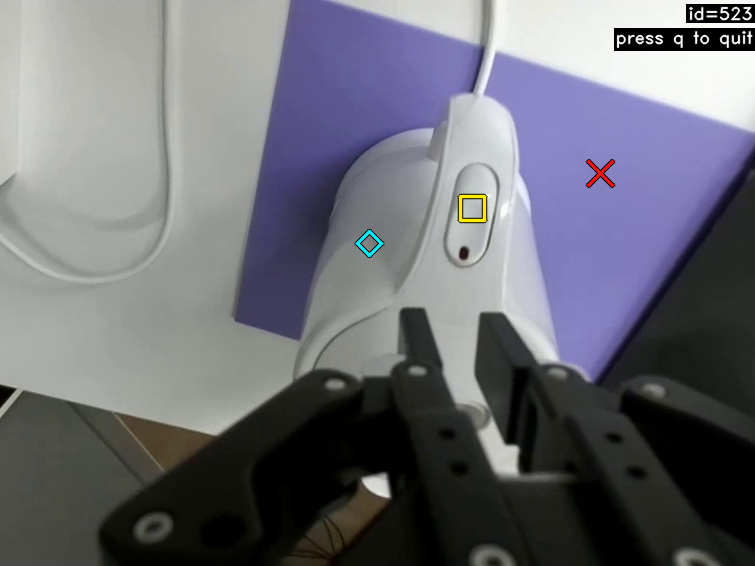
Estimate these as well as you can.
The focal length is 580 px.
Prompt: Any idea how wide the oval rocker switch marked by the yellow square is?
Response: about 1.7 cm

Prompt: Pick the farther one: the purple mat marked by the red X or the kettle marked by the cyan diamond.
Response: the purple mat

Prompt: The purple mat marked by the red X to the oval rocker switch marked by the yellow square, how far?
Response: about 19.7 cm

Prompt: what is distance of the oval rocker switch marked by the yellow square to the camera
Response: about 21.7 cm

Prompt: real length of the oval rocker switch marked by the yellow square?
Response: about 3.9 cm

